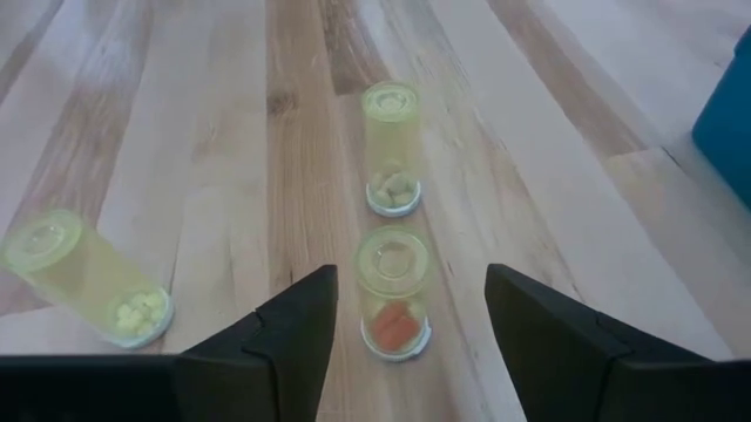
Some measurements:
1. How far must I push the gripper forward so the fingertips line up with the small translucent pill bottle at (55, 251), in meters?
~0.007 m.
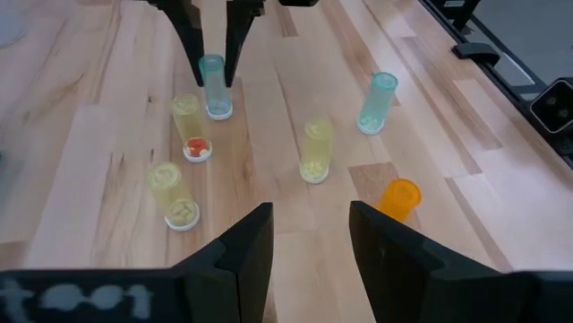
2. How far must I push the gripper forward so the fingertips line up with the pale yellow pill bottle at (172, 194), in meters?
~0.079 m.
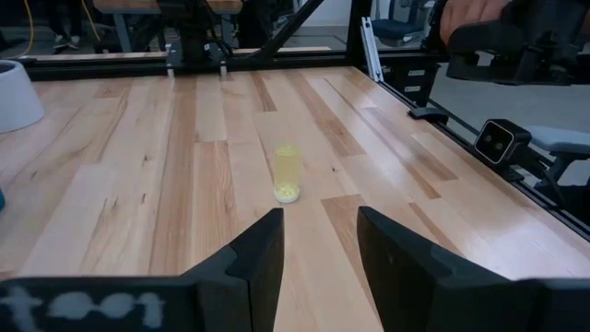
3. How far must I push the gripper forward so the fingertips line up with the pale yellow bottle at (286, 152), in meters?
~0.174 m.
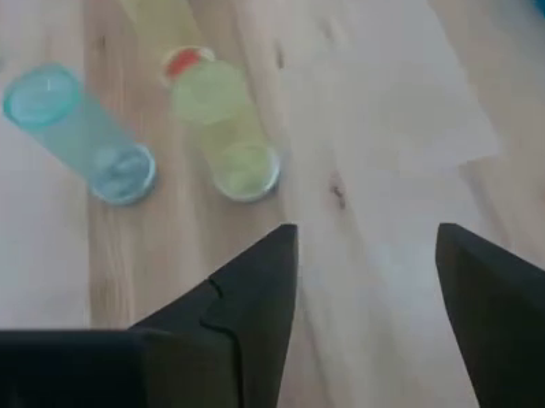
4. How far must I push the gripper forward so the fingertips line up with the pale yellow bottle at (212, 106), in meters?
~0.036 m.
